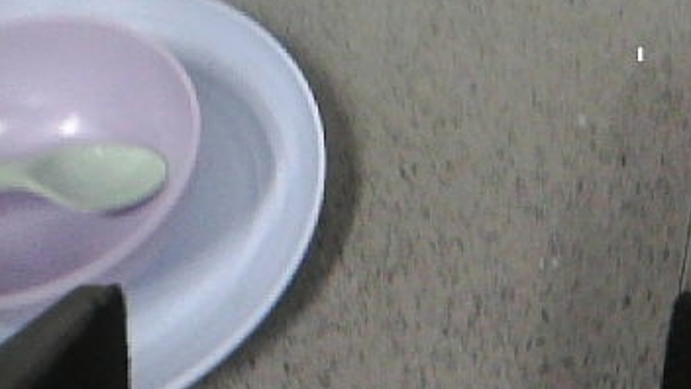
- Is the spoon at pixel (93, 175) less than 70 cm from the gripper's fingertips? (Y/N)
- Y.
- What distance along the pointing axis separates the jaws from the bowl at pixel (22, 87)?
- 29 cm.
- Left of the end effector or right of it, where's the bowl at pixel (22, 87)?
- Left.
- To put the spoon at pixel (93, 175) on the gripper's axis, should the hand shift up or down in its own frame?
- Down.
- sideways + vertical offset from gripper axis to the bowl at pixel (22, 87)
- Left: 16 cm, down: 7 cm.
